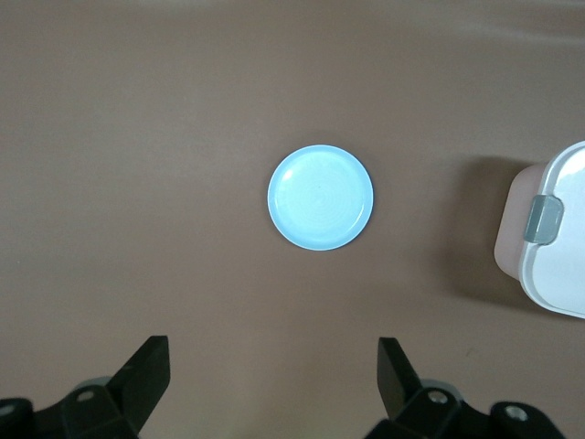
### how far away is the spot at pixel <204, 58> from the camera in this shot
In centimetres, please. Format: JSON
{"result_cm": 63.6}

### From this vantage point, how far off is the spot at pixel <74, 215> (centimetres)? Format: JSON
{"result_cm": 67.7}

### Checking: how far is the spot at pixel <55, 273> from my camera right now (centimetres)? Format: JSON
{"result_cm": 69.0}

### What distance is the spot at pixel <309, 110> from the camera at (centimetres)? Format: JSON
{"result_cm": 63.1}

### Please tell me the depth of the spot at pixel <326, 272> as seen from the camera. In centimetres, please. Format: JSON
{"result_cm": 65.3}

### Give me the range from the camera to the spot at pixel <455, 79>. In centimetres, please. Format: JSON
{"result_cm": 60.9}

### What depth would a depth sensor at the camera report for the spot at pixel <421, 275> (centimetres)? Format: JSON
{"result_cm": 64.2}

